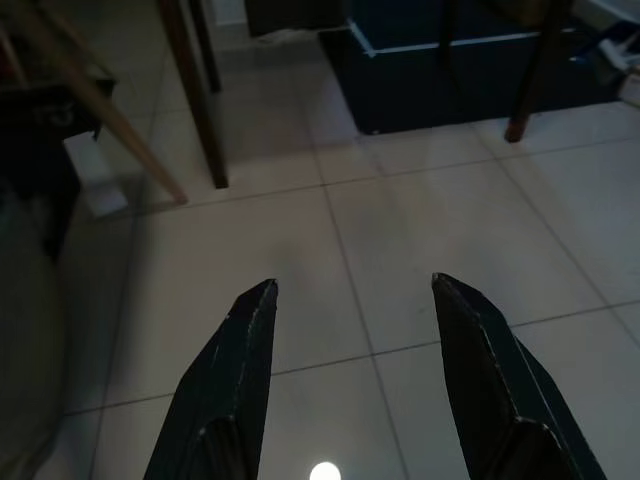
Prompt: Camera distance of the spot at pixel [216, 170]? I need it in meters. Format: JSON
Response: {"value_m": 1.080}

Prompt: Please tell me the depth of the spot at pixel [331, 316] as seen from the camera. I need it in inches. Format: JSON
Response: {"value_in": 34.1}

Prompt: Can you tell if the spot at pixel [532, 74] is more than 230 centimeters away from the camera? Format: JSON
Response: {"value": false}

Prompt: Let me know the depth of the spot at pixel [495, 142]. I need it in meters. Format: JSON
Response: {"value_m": 1.234}

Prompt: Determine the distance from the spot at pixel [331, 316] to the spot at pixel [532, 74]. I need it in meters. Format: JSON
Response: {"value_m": 0.837}

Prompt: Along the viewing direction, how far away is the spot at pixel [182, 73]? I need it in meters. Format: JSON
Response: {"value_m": 0.884}

